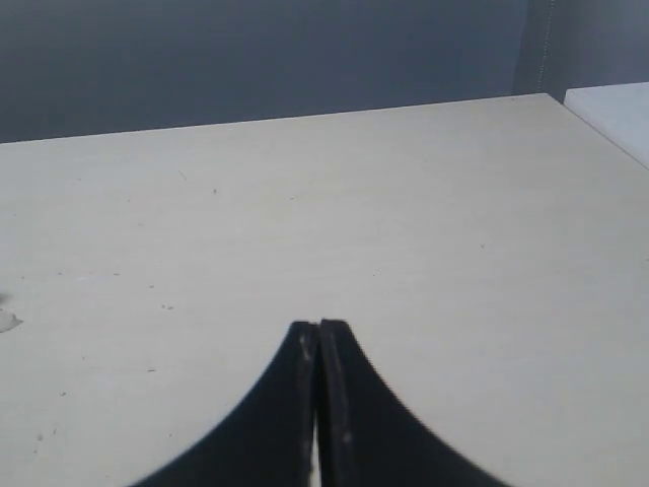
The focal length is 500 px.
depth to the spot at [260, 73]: 837 millimeters
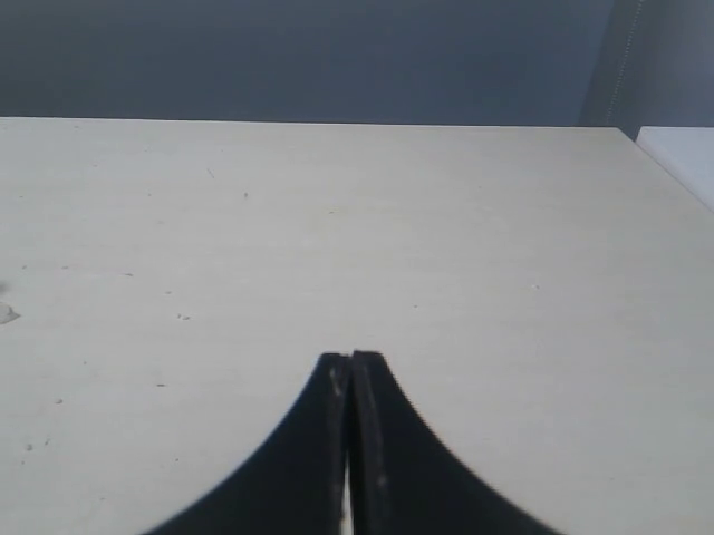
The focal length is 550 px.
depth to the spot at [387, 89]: 857 millimeters
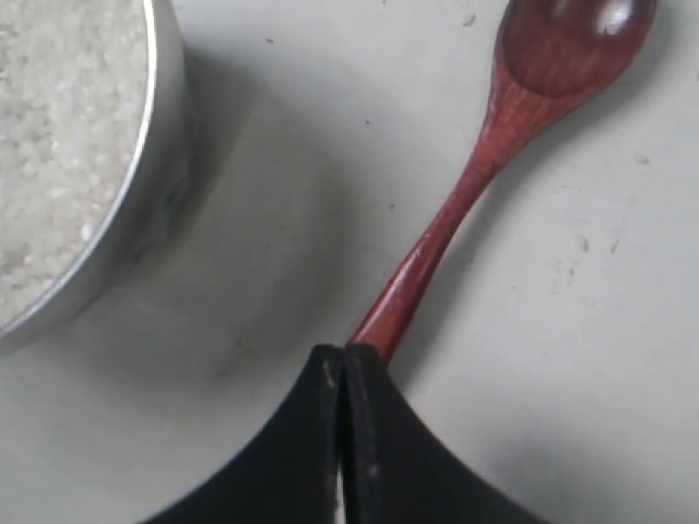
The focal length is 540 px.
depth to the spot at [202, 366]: 178 millimeters
